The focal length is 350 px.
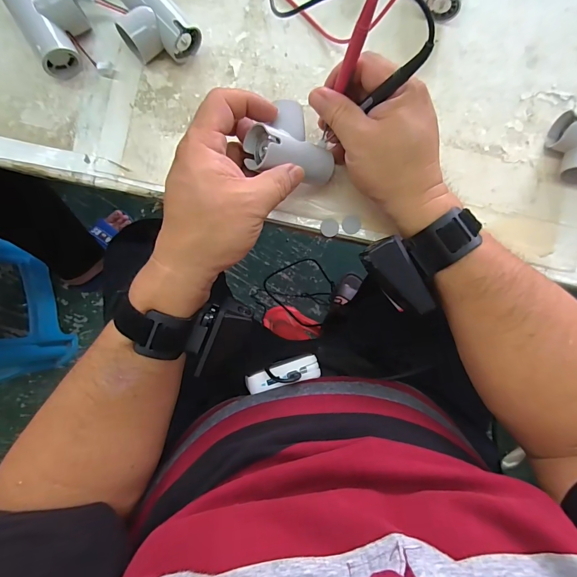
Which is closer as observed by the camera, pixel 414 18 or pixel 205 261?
pixel 205 261

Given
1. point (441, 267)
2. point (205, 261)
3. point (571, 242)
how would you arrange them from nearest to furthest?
point (205, 261), point (441, 267), point (571, 242)

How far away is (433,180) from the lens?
0.880ft

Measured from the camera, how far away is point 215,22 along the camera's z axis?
340 millimetres

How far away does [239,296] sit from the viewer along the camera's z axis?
1.087 meters

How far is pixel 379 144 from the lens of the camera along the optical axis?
0.260 m

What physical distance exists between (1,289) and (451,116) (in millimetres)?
1290

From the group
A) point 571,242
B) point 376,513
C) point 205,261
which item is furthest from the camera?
point 571,242

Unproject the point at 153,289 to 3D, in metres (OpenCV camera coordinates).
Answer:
(-0.094, 0.000, 0.247)

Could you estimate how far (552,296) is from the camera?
246 millimetres

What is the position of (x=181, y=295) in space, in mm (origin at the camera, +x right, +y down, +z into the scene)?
(-76, 5, 254)

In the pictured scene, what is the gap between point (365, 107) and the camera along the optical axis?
0.889ft

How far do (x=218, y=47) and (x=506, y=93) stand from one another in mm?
286

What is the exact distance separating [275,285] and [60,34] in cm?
80.8

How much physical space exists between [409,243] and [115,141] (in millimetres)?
285

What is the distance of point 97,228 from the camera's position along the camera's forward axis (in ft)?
3.349

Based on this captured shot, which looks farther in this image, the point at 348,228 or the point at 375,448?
the point at 348,228

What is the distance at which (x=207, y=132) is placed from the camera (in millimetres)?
240

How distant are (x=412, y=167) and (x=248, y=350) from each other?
34.3 centimetres

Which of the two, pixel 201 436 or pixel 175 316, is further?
pixel 201 436

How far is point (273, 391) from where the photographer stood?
1.042 ft

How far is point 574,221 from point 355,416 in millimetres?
284

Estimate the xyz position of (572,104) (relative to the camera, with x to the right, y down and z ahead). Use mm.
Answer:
(285, -184, 338)
